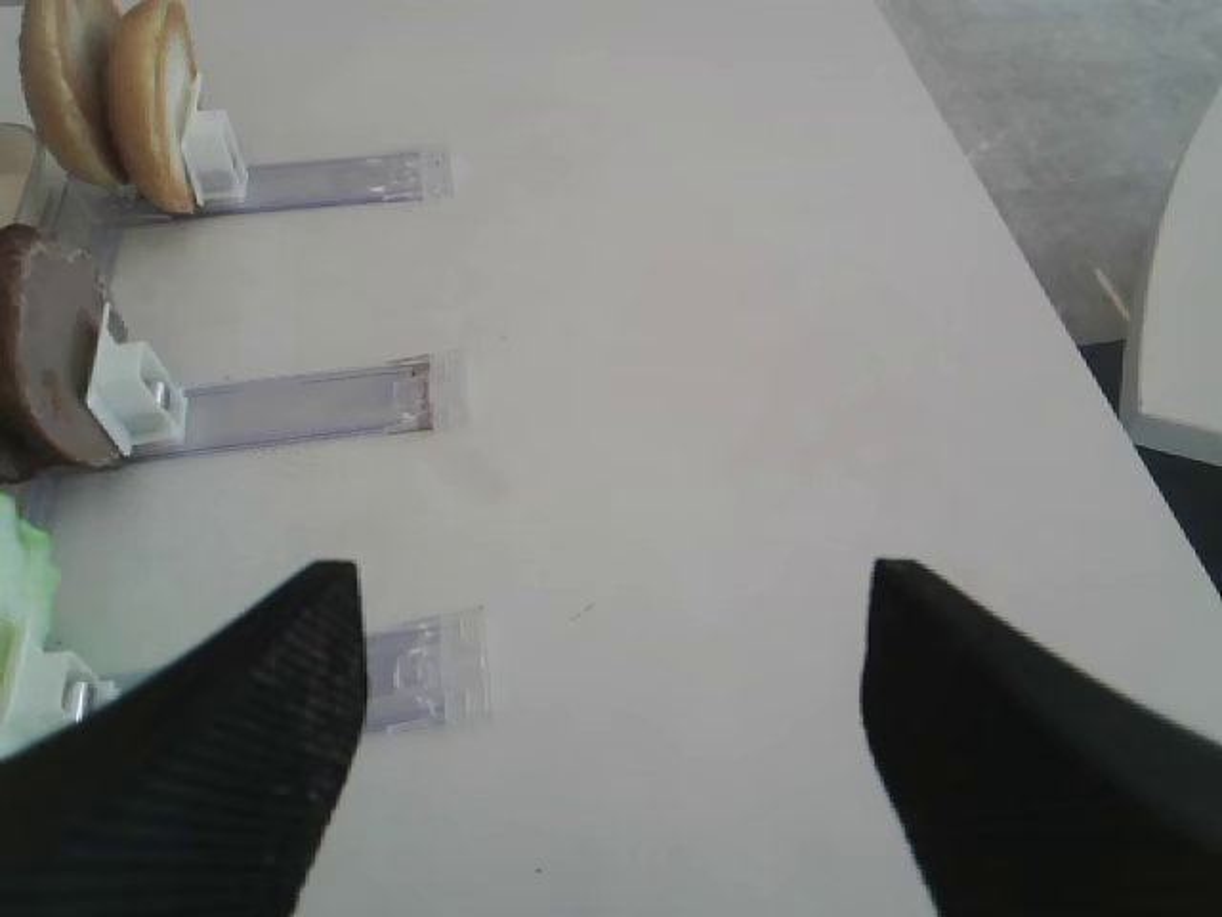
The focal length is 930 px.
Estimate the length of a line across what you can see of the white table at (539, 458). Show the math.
True size ≈ 33.2 cm
Opposite edges: (205, 458), (1137, 458)
Size in pixels = 1137 - 205 = 932 px
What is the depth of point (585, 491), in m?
0.321
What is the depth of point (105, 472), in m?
0.311
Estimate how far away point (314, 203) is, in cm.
39.9
